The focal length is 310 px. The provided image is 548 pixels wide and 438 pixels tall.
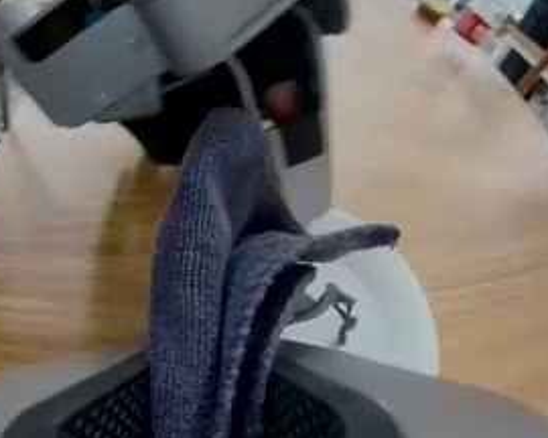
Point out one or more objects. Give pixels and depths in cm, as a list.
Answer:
- dark blue cloth (218,260): 8.0 cm

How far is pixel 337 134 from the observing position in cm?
24.9

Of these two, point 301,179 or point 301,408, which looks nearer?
point 301,408

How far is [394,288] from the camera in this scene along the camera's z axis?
182 mm

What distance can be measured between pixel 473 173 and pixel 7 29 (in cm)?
37.8

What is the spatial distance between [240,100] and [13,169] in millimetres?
142

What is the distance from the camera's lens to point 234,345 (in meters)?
0.078

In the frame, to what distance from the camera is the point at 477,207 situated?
0.273 meters

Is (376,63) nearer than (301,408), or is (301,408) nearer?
(301,408)

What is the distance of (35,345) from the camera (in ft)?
0.351

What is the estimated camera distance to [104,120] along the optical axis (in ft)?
0.325

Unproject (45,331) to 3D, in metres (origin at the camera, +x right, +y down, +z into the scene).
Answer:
(-0.100, 0.054, 0.112)

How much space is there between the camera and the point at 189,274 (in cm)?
7.6

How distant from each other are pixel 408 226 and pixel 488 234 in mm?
100

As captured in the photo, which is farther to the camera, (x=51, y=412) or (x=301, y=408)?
(x=301, y=408)

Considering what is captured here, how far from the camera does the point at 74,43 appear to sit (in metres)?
0.074

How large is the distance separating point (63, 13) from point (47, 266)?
116 mm

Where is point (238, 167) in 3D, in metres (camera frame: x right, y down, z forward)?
(-0.010, -0.015, 0.090)
